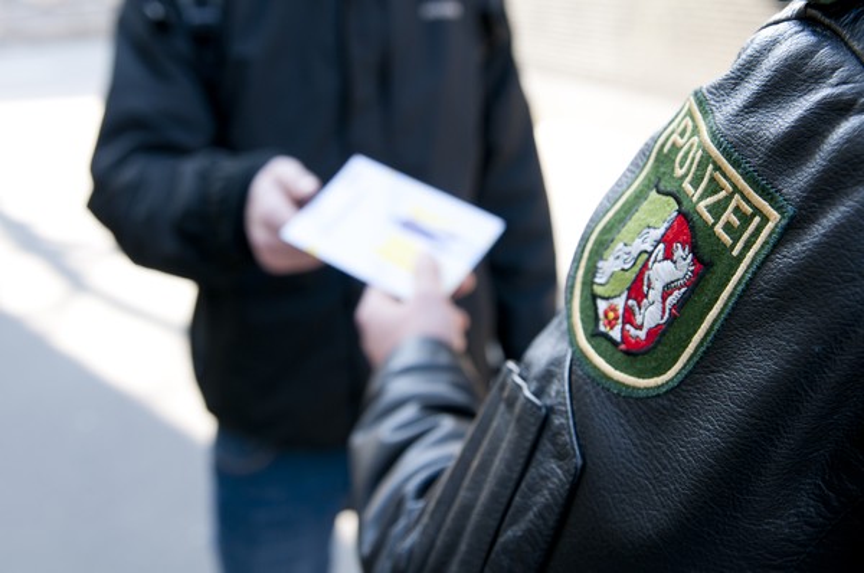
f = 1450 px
1. How far off is the white card seen at column 392, row 228 from whoever took this picture in centimetres? Digits only.
106.9
2. what depth is the point at column 393, row 6 at
Measure in centimetres. Digits only.
115.1
3. So how far away from us is the polizei patch seen at column 668, row 256 in this picture in centimetres? Digits only.
59.6
4. Report the depth value at the point at column 534, row 239. Measure in centimetres. Digits only.
131.2
5. The point at column 281, row 481 is how far from the camera in centimetres? Digits only.
128.1
6. Depth of the point at column 733, row 321 from the viewer in centimetres? Digits only.
56.6
